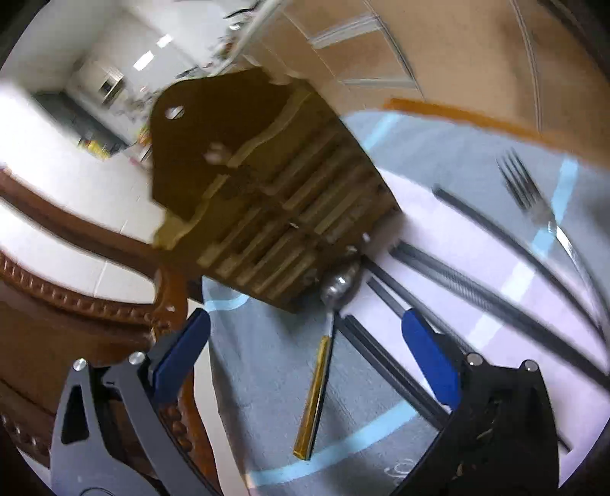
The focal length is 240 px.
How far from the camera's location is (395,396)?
11.6 centimetres

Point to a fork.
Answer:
(530, 198)

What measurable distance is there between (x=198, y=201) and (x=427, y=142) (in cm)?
20.3

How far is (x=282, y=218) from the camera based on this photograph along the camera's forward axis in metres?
0.131

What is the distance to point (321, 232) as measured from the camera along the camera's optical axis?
15.0 cm

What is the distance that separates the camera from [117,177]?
1051mm

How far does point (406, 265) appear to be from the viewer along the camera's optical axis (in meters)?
0.157

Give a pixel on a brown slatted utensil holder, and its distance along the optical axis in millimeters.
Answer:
[267,198], 119 millimeters

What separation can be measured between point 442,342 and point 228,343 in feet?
0.683

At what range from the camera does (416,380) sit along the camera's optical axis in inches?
4.51

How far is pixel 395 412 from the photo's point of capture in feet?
0.362

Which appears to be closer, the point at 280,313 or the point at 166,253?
the point at 166,253

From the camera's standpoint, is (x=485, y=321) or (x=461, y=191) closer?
(x=485, y=321)

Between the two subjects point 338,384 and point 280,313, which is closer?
point 338,384

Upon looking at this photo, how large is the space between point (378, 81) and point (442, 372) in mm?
934

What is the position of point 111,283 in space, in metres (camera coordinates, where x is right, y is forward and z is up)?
(-0.657, 0.585, -0.141)

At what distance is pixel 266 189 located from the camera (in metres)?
0.115

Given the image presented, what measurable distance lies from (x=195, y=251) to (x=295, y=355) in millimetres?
121

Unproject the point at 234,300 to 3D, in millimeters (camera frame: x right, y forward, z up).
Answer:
(-83, 259, -68)

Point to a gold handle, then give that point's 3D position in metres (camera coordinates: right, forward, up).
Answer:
(320, 378), at (0.012, 0.154, -0.101)
